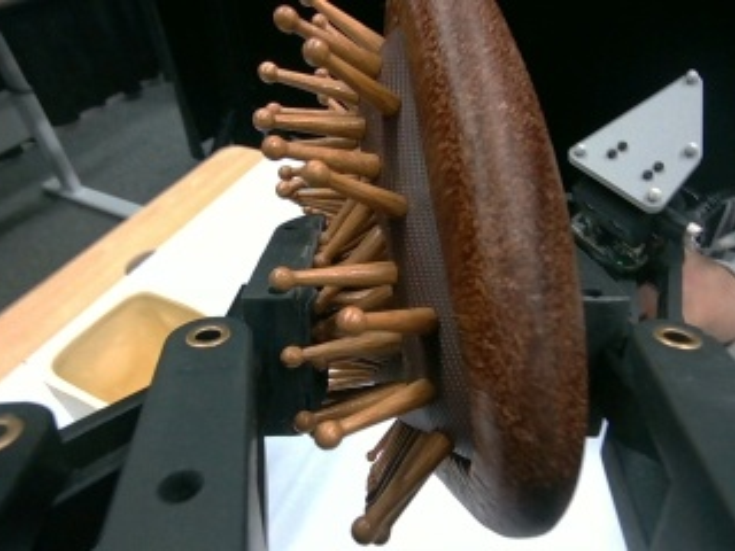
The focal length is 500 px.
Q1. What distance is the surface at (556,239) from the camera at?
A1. roughly 6.2cm

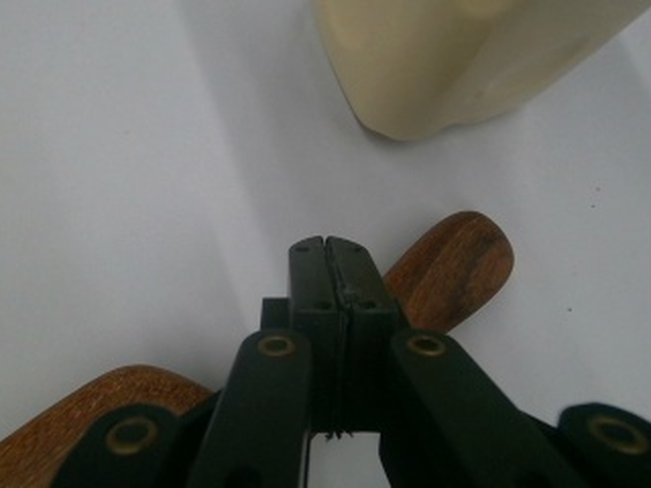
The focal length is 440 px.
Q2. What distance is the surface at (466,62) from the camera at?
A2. roughly 12.0cm

